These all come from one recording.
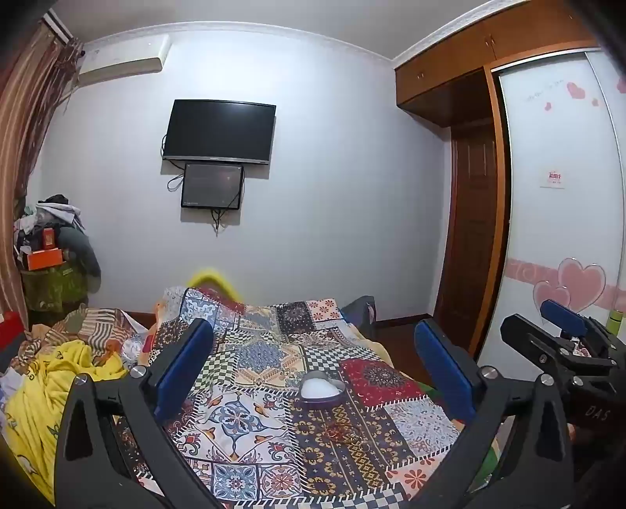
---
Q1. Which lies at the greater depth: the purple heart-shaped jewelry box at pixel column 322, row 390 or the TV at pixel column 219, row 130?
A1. TV

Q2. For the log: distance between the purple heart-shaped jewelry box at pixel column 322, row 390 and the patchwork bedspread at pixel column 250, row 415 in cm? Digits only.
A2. 16

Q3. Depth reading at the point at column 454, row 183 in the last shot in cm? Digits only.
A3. 197

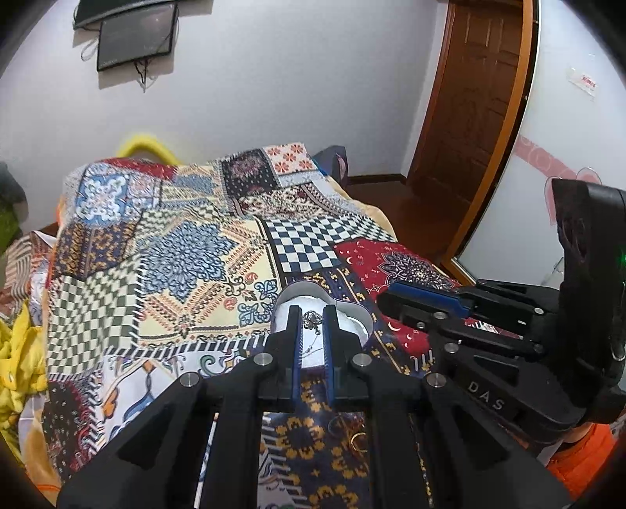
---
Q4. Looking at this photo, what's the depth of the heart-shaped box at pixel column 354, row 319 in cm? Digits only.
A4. 23

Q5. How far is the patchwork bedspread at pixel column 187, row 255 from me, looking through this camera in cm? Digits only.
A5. 27

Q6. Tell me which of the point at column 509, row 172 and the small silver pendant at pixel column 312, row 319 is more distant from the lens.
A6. point at column 509, row 172

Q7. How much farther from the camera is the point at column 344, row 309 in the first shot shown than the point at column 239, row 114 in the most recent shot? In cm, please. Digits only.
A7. 68

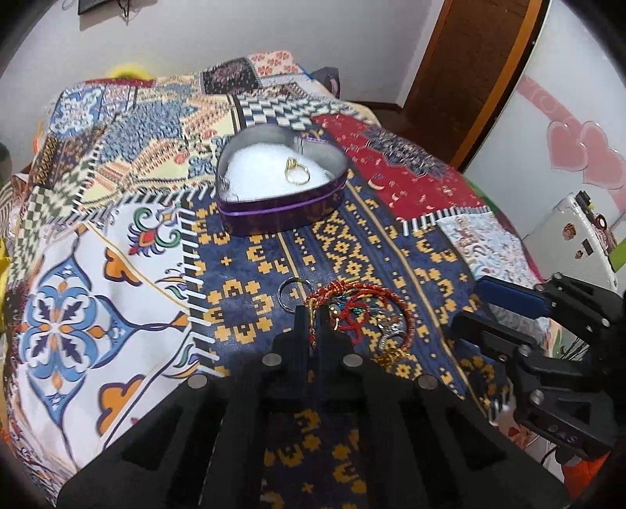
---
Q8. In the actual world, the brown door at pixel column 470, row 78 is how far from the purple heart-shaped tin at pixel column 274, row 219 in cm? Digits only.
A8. 187

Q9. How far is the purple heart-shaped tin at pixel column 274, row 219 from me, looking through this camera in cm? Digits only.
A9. 16

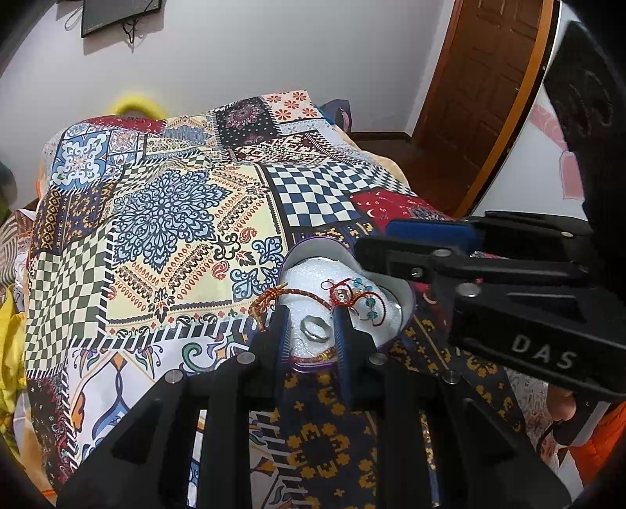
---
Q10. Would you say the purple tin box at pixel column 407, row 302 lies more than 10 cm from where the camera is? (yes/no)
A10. yes

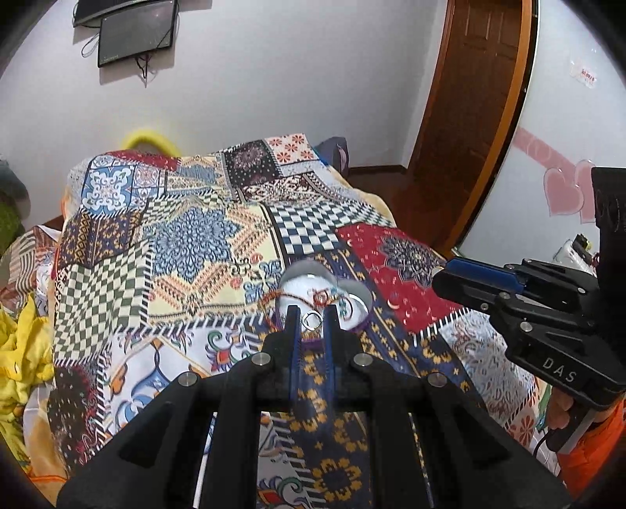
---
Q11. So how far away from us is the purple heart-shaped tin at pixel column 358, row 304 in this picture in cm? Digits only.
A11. 24

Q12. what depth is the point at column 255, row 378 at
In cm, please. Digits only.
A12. 7

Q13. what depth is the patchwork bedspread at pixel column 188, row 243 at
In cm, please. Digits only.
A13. 28

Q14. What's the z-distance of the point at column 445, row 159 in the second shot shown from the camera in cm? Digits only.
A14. 160

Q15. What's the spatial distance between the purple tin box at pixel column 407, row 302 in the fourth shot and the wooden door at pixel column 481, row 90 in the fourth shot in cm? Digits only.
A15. 183

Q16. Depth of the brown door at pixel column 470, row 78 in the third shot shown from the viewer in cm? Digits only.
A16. 108

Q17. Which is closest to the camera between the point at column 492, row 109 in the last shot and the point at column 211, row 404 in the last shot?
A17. point at column 211, row 404 in the last shot

